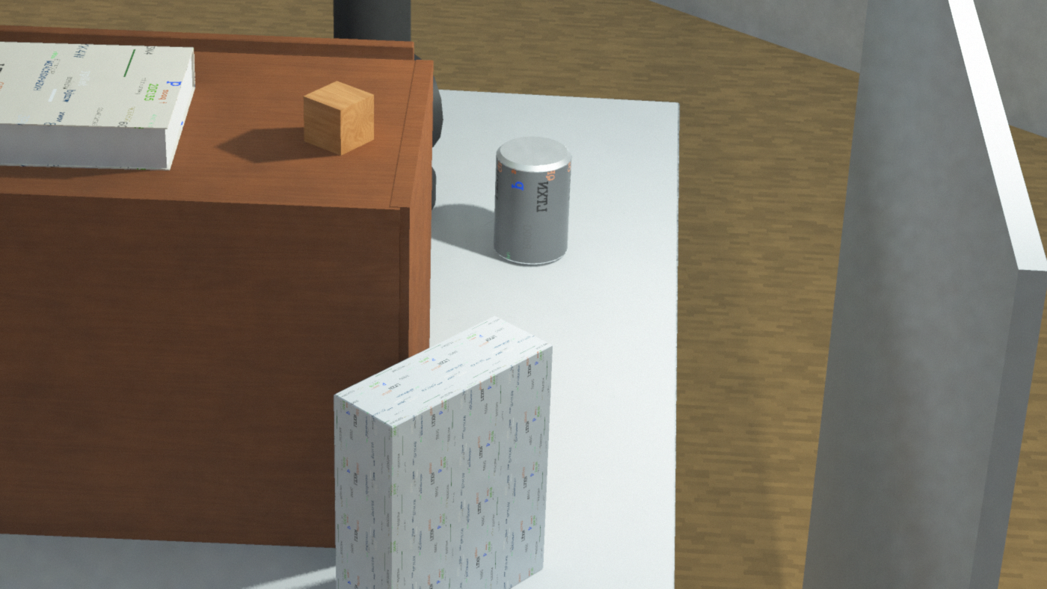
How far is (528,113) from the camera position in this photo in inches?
101.78

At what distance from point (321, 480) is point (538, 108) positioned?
2.878ft

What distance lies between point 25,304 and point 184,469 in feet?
0.605

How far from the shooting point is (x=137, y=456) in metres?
1.811

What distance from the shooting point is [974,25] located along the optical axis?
6.093ft

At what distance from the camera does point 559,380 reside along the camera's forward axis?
6.843 feet

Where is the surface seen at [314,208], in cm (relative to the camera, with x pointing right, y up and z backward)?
(-15.4, 6.4, -169.9)

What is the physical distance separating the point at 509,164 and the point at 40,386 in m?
0.605

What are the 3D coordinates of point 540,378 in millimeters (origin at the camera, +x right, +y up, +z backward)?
(13, -64, -1736)

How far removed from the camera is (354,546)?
5.608ft

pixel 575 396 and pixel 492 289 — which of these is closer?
pixel 575 396

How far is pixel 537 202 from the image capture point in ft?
7.331

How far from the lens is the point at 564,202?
2253 millimetres

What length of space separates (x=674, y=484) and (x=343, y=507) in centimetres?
35.7

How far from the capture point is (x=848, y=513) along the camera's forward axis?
8.040ft

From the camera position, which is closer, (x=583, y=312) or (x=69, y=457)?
(x=69, y=457)

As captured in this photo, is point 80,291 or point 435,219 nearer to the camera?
point 80,291
